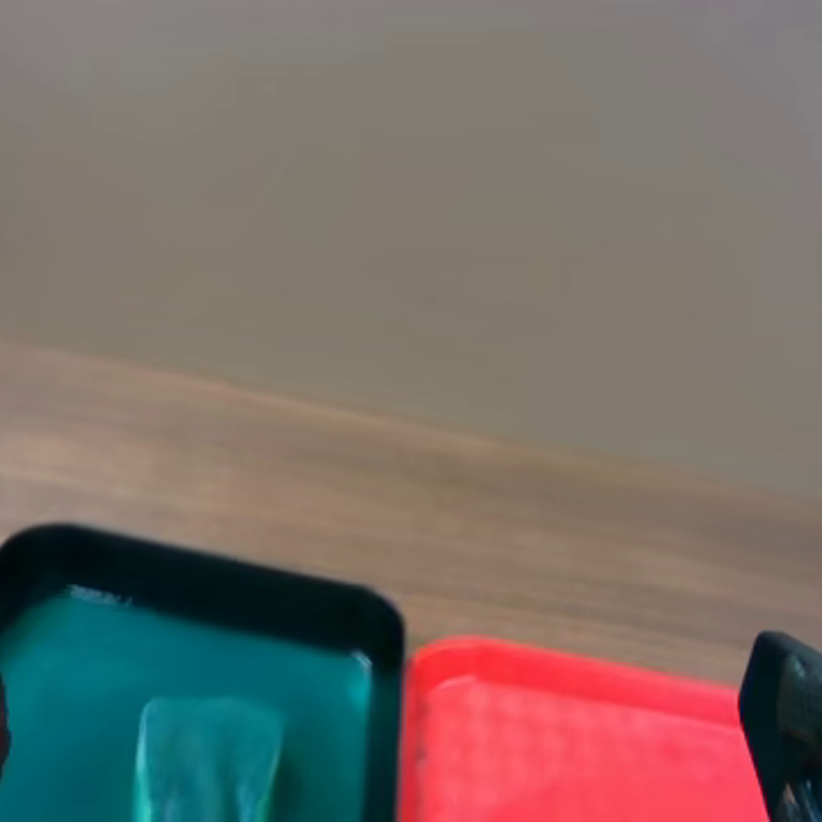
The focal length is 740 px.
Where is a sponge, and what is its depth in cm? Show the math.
Pixel: (211, 754)
Edges: (135, 759), (279, 759)
Apparent size = 279 − 135 = 144 px
Physical size ≈ 5.1 cm
Depth = focal length × physical size ÷ apparent size = 740 × 5.1 ÷ 144 = 26.2 cm
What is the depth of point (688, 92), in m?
0.521
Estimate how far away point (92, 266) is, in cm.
58.9
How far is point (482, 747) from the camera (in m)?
0.332
